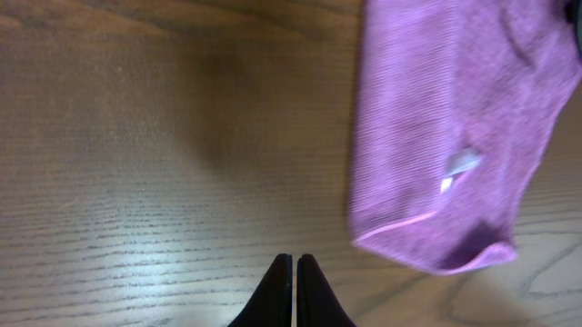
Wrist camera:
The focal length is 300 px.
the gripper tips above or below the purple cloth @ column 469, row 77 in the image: below
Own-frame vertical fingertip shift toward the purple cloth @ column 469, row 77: up
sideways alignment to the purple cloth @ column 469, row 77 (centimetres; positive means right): +14
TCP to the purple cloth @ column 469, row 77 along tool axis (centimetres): 17
